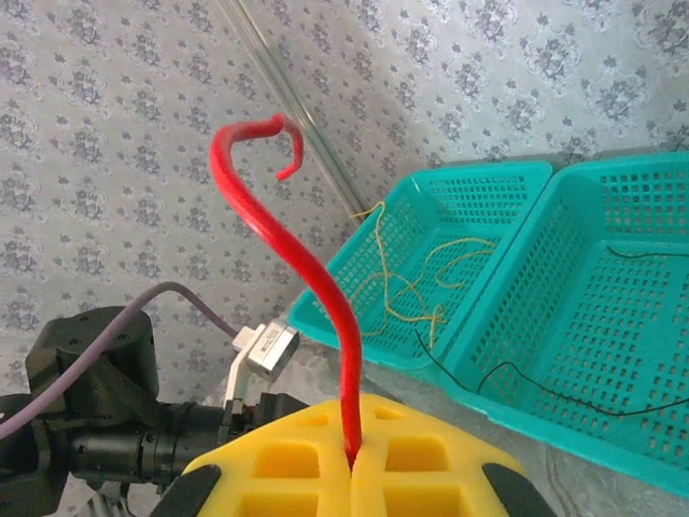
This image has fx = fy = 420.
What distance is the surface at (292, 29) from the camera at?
717 mm.
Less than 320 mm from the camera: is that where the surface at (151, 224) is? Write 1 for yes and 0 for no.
0
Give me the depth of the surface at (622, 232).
519 mm.
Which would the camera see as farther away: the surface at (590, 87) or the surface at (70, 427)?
The surface at (590, 87).
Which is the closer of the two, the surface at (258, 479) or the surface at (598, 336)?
The surface at (258, 479).
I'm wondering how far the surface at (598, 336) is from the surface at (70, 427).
487 mm.
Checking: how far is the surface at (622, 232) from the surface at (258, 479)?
585 mm.
